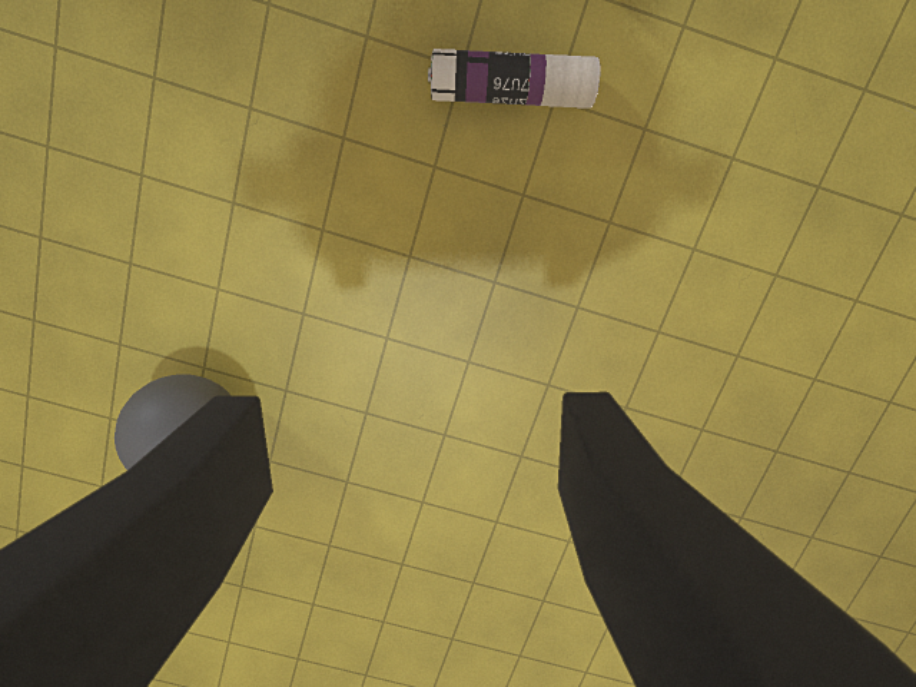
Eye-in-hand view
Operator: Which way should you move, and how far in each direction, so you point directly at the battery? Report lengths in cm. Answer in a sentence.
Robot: The horizontal and vertical correction to target the battery is 2.5 cm to the right and 7.5 cm up.
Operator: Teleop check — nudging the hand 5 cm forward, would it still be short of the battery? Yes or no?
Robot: Yes
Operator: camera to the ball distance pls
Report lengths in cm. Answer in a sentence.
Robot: The z-distance from the camera to the ball is 17.6 cm.
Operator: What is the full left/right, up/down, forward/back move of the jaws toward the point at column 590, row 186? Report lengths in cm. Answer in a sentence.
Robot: The TCP reaches the point at column 590, row 186 after a tool-frame translation of 5.3 cm to the right, 4.3 cm up and 9.7 cm forward.
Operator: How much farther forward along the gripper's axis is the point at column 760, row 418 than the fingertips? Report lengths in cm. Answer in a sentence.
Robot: In the gripper's forward direction, the gap from the tips to the point at column 760, row 418 measures 9.4 cm.
